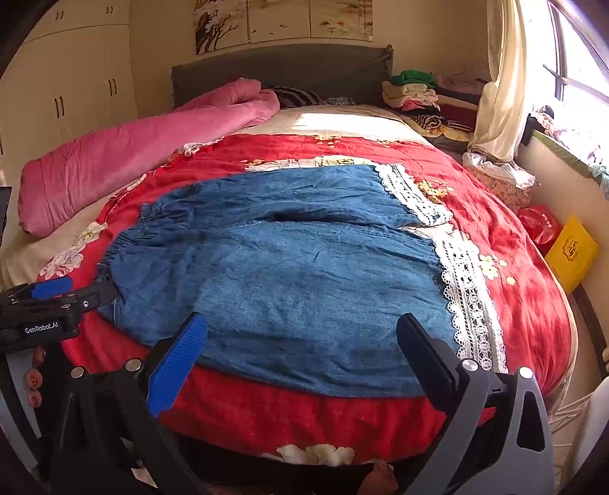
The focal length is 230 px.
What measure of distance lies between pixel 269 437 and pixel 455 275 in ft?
0.85

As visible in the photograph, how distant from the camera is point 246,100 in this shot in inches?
51.06

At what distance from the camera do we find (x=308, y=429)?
0.16 metres

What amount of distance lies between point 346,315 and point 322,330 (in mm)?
26

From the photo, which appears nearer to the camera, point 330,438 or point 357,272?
point 330,438

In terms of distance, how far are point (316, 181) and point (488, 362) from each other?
371 mm

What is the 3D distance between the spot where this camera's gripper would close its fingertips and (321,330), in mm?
76

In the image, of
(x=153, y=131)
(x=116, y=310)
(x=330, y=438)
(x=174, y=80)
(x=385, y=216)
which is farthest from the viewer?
(x=174, y=80)

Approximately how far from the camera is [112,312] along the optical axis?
0.20m

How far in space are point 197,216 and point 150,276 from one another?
127 millimetres

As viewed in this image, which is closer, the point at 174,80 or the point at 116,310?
the point at 116,310

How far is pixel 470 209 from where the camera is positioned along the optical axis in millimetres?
336

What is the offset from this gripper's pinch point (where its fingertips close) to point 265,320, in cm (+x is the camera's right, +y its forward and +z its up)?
(-3.4, 7.6, -2.8)

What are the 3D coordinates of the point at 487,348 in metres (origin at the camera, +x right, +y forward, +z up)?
(0.183, 0.162, -0.097)

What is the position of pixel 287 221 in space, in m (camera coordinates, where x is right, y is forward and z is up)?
(-0.020, 0.312, 0.038)

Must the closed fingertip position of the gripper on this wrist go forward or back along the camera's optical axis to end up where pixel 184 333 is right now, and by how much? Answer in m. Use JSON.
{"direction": "back", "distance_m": 0.040}

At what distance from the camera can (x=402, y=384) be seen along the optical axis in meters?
0.16

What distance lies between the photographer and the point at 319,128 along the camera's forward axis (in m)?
0.87

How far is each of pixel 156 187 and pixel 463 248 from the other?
0.60 meters

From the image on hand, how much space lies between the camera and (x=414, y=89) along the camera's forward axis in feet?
4.22

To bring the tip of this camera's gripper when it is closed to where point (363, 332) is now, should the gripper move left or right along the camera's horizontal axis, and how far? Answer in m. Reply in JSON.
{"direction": "right", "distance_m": 0.053}

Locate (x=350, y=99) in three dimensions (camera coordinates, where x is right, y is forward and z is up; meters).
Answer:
(0.418, 1.693, 1.311)

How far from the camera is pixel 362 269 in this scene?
252 mm

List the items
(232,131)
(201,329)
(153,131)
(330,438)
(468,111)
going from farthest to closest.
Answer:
(468,111), (232,131), (153,131), (330,438), (201,329)

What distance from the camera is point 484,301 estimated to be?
0.20 metres

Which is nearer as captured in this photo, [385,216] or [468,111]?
[385,216]

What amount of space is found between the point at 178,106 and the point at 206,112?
1.72 metres
